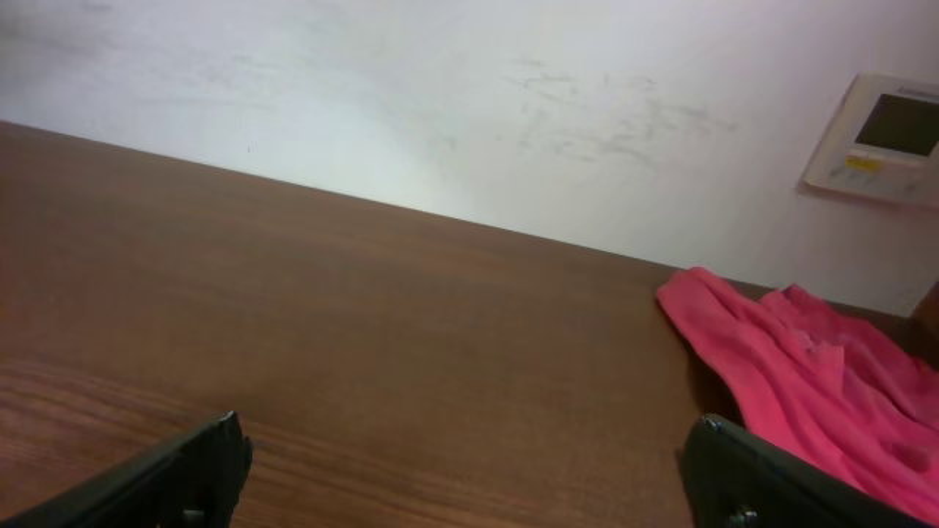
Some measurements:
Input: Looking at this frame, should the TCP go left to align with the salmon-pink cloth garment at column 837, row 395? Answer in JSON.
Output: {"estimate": false}
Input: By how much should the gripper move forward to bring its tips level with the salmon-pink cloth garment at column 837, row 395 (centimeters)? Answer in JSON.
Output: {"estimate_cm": 22.4}
